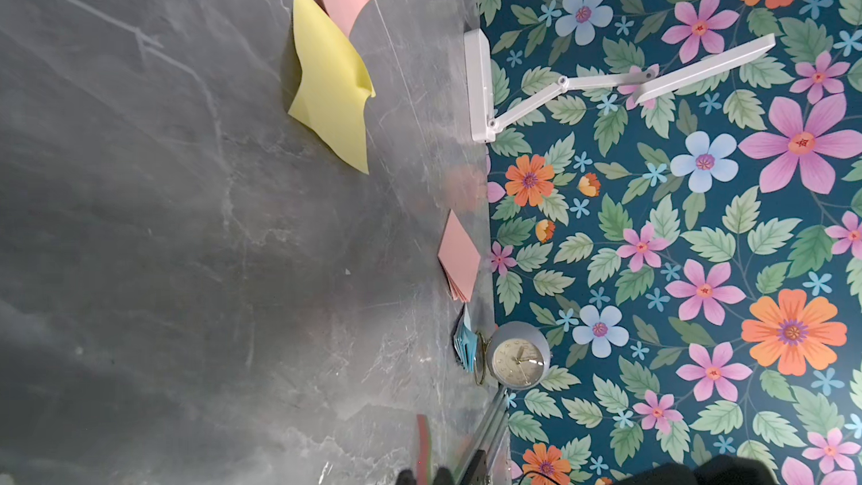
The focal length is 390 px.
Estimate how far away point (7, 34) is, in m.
0.104
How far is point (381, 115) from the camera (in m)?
0.307
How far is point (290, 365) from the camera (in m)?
0.200
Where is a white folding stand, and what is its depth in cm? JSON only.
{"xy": [486, 124], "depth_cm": 56.6}
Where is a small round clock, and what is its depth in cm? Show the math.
Position in the image: (517, 351)
Endpoints: (498, 380), (538, 328)
Size in pixels = sqrt((538 - 498)**2 + (380 - 328)**2) = 66 px
True size ~ 8.9 cm
Distance = focal length * true size / size in pixels = 390 * 8.9 / 66 = 52.6 cm
